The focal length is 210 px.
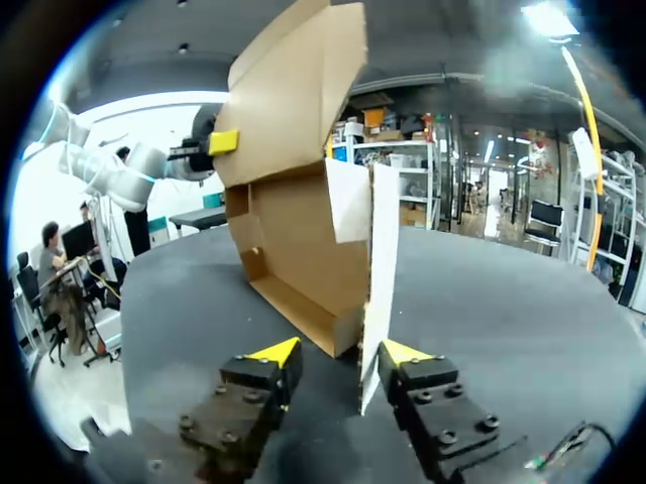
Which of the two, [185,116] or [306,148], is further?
[185,116]

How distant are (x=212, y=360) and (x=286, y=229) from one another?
16.2 centimetres

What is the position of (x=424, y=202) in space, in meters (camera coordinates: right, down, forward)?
(1.092, -0.712, 2.446)

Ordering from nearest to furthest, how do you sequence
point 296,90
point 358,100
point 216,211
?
point 296,90, point 216,211, point 358,100

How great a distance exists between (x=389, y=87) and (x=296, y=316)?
362.0 centimetres

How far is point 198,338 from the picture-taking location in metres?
0.173

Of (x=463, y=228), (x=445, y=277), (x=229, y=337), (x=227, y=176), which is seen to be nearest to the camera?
(x=229, y=337)

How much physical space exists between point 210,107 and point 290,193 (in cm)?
22.8

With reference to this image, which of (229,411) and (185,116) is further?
(185,116)

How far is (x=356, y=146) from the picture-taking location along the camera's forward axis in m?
2.693

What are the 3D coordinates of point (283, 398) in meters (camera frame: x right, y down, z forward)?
(-0.024, 0.061, 0.075)

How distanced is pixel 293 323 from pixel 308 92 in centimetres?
19.8

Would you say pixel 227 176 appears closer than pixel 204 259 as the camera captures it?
Yes

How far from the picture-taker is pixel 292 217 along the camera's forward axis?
0.221 metres

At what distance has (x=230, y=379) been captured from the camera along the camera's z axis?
6.5cm

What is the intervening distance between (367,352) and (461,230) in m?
3.950

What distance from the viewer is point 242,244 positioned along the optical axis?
0.284m

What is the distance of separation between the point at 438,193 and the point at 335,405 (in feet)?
9.854

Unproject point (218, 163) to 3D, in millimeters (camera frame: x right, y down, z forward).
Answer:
(-159, -127, 230)

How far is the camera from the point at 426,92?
2.375m

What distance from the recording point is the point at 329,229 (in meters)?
0.184

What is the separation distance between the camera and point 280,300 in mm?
242

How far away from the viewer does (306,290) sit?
24.6 cm
